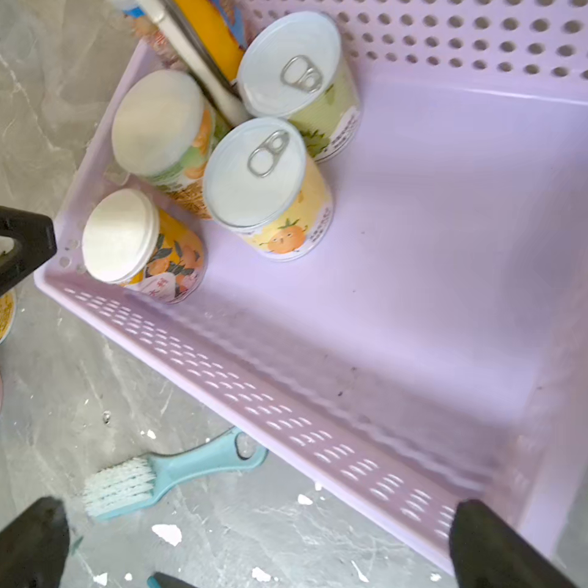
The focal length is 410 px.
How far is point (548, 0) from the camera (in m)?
0.21
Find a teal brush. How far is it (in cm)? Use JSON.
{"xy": [130, 486], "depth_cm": 31.5}
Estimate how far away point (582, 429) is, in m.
0.15
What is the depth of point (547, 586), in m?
0.07
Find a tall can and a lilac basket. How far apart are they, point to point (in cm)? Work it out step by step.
Tall can: pixel (268, 195), depth ≈ 26.5 cm
Lilac basket: pixel (419, 358), depth ≈ 25.8 cm
Difference across the image ≈ 13.4 cm
Depth difference = 26.5 − 25.8 = 0.7 cm
Distance = √(difference across the image² + depth difference²) = √(13.4² + 0.7²) = 13.4 cm
